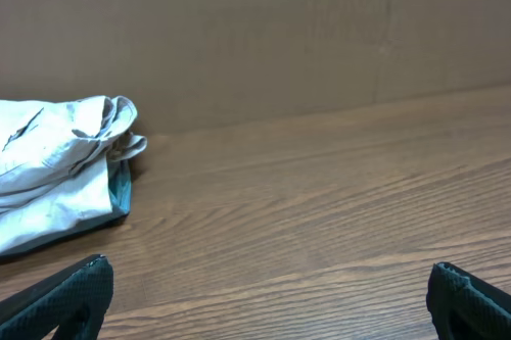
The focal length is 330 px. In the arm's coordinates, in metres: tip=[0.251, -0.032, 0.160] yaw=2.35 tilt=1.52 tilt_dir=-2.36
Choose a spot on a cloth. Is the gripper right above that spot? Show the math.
Cloth: at (37, 149)
Where the gripper would land: below the image
Offset right in the image ≈ -0.231 m
Offset up in the image ≈ 0.213 m
Image right, in the arm's axes = (cos(yaw), sin(yaw)) = (cos(2.35), sin(2.35)) = (-0.703, 0.711)
Image up, in the arm's axes = (-sin(yaw), cos(yaw)) = (-0.711, -0.703)
Move = offset right × image right + offset up × image up = -0.231 × (-0.703, 0.711) + 0.213 × (-0.711, -0.703) = (0.011, -0.314) m
New position = tip + move = (0.251, -0.032) + (0.011, -0.314) = (0.262, -0.346) m
Length of the move = √(0.011² + (-0.314)²) = 0.314 m
Lined up (within 0.02 m)? 0.314 ≥ 0.02, so no
